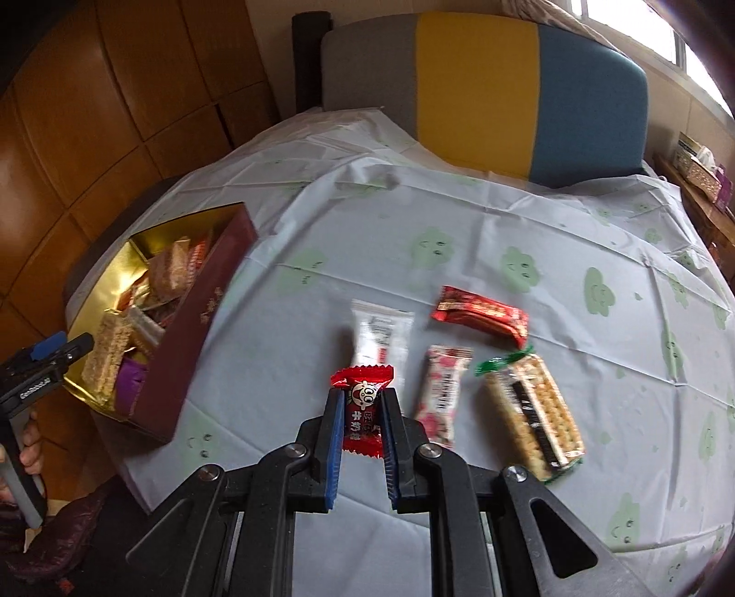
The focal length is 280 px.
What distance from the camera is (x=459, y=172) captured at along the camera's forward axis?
0.69 metres

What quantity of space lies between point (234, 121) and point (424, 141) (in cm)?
89.8

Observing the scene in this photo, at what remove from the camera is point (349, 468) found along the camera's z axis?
0.17 m

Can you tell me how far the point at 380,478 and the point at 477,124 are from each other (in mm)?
893

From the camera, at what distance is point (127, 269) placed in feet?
1.15

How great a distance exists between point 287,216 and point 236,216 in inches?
3.00

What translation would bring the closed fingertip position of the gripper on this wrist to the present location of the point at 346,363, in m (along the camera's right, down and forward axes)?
(-0.012, -0.004, 0.085)

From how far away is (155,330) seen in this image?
23.5 cm

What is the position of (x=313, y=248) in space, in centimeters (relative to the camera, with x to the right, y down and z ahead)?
(-5.1, -7.8, 29.4)

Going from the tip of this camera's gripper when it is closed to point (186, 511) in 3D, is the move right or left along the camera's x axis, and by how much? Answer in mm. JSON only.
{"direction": "left", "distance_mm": 45}

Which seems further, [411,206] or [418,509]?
[411,206]

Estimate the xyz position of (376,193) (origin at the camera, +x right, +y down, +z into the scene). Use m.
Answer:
(0.020, -0.165, 0.337)

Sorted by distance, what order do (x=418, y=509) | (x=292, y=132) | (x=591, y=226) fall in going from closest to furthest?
(x=418, y=509)
(x=591, y=226)
(x=292, y=132)

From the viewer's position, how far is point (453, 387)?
0.587 feet

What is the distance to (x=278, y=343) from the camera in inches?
9.13

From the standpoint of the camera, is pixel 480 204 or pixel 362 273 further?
pixel 480 204

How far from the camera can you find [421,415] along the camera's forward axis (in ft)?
0.57

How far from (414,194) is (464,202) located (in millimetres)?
64

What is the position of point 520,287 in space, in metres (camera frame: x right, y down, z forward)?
(0.150, -0.032, 0.234)

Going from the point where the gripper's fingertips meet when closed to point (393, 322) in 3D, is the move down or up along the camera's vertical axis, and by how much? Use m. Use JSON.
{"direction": "up", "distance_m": 0.035}

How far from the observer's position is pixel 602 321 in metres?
0.20

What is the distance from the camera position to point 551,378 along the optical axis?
0.18m

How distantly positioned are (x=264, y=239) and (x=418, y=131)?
0.72 meters

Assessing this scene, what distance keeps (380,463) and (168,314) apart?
0.861ft

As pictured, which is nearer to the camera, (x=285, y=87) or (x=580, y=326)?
(x=580, y=326)

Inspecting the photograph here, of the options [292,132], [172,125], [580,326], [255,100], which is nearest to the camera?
[580,326]

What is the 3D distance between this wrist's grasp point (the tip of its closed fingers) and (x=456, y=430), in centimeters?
8.8
